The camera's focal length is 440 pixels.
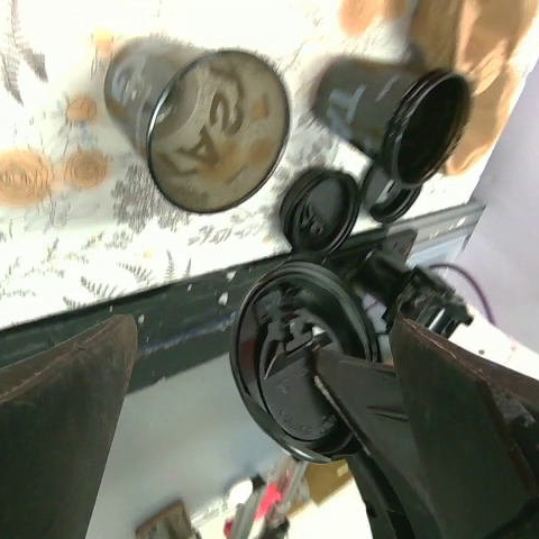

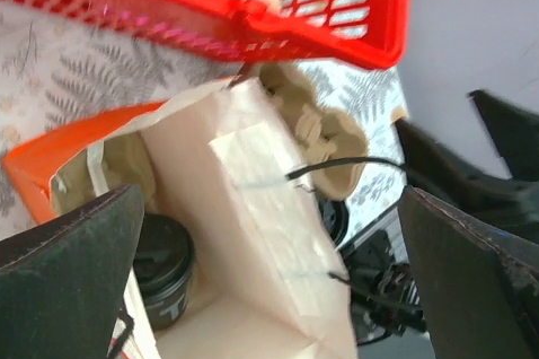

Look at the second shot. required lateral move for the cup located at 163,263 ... left
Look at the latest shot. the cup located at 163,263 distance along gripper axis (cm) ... 8
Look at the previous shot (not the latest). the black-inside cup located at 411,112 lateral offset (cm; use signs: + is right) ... 10
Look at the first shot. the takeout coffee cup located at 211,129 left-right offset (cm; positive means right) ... -4
